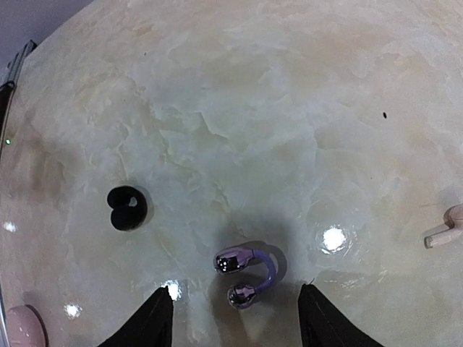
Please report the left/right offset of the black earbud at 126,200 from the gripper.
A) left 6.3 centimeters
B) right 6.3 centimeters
A) left 6.3 centimeters
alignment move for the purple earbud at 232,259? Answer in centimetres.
left 0.1 centimeters, up 0.7 centimeters
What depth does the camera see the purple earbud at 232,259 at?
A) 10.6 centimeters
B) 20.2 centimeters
A) 10.6 centimeters
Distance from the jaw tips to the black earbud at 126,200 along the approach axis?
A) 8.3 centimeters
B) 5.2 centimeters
B) 5.2 centimeters
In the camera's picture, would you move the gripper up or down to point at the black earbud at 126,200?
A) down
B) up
B) up
